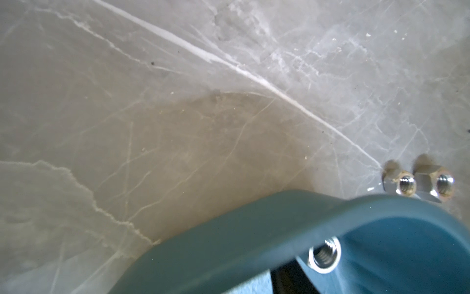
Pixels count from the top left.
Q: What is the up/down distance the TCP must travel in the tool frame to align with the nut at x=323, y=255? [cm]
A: Down 1.8 centimeters
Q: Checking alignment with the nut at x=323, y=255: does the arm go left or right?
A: Right
